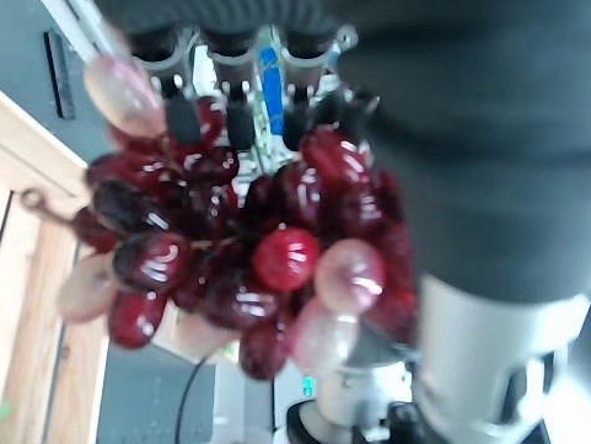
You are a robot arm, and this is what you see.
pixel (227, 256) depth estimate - 15.5 centimeters
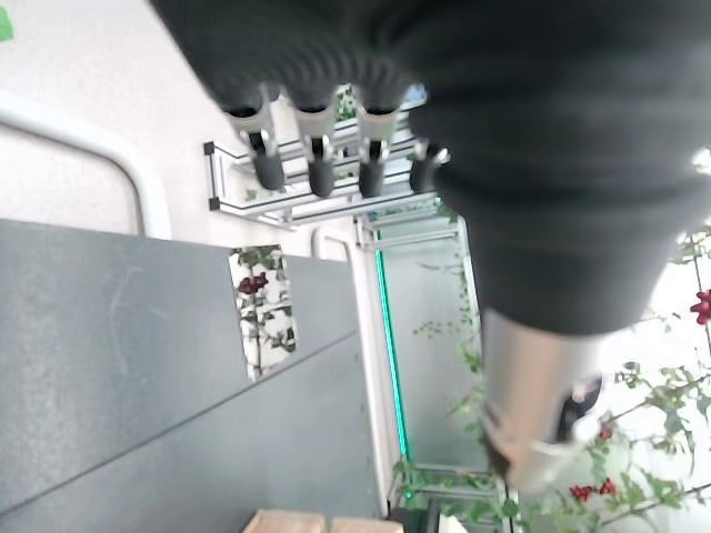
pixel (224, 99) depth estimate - 10.0 centimeters
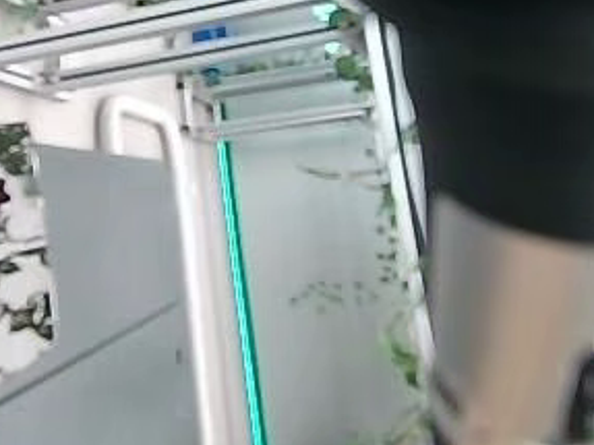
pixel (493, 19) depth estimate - 6.2 centimeters
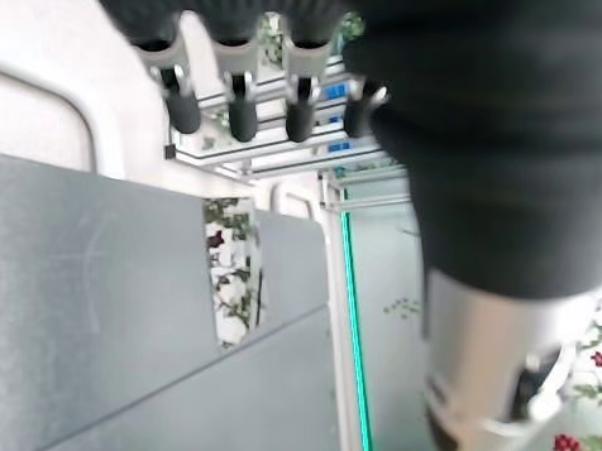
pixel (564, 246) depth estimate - 6.2 centimeters
